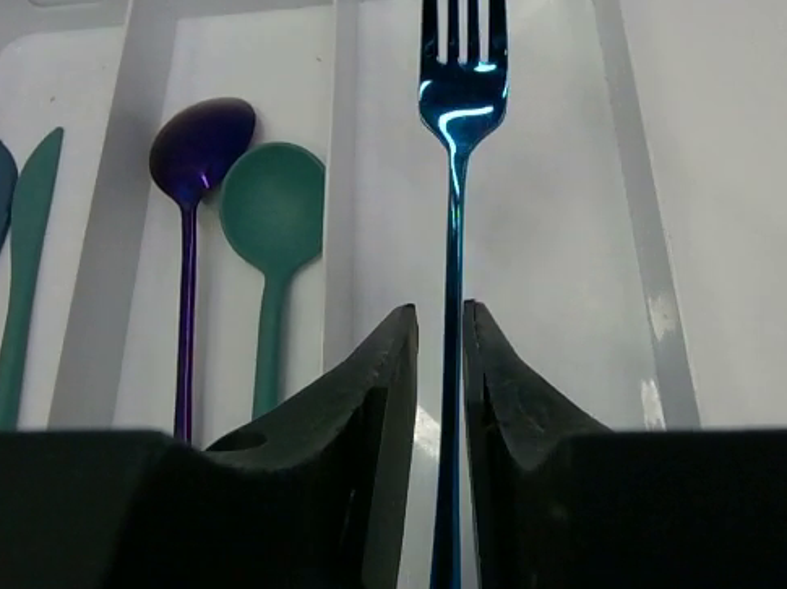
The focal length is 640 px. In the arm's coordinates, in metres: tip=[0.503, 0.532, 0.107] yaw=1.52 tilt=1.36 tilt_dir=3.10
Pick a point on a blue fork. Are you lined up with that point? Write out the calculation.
Blue fork: pixel (461, 93)
Going straight down, the gripper lands at: (461, 386)
Gap right in the image ~ 0.006 m
Gap up in the image ~ 0.053 m
Image right, in the arm's axes = (cos(yaw), sin(yaw)) = (cos(1.52), sin(1.52)) = (0.051, 0.999)
Image up, in the arm's axes = (-sin(yaw), cos(yaw)) = (-0.999, 0.051)
Move = gap right * image right + gap up * image up = 0.006 * (0.051, 0.999) + 0.053 * (-0.999, 0.051) = (-0.053, 0.009) m
New position = tip + move = (0.503, 0.532) + (-0.053, 0.009) = (0.450, 0.541) m
Length of the move = sqrt((-0.053)**2 + 0.009**2) = 0.054 m
Lined up (within 0.02 m)? 0.054 >= 0.02, so no
